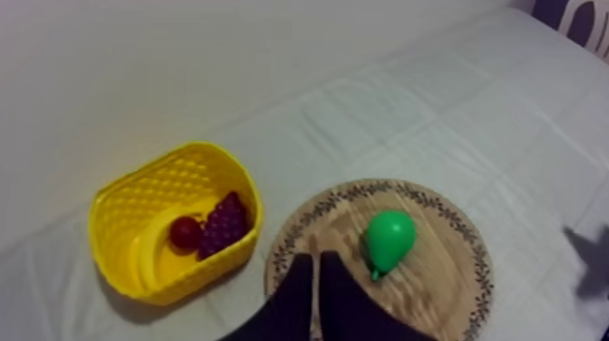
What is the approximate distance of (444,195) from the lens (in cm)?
56.7

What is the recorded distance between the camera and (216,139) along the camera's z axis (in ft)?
2.20

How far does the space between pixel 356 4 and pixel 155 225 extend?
1.742ft

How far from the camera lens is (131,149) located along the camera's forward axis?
585 mm

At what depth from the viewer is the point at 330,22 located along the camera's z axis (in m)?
0.65

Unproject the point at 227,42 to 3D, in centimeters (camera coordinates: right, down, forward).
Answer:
(-12.3, -20.4, 56.6)

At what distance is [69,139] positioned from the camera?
500 millimetres

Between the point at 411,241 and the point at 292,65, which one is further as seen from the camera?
the point at 292,65

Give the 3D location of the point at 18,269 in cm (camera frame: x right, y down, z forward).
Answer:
(-54.9, 18.9, 54.5)

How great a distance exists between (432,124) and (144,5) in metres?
0.53

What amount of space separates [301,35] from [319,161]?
0.751 feet

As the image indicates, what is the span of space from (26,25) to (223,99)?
36.1 cm

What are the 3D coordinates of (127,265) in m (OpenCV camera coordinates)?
(-0.258, 0.138, 0.488)

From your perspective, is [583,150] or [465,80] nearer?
[583,150]

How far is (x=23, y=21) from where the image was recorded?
13.80 inches

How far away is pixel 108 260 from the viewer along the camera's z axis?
448 millimetres

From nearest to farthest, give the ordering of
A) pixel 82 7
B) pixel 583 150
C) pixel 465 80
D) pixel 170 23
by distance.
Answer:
1. pixel 82 7
2. pixel 170 23
3. pixel 583 150
4. pixel 465 80

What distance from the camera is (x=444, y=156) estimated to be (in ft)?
2.02

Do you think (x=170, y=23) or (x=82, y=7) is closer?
(x=82, y=7)

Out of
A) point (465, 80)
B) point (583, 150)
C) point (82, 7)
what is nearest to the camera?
point (82, 7)

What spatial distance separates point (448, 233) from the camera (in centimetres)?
52.2

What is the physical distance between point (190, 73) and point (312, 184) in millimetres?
266

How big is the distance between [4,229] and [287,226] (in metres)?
0.52
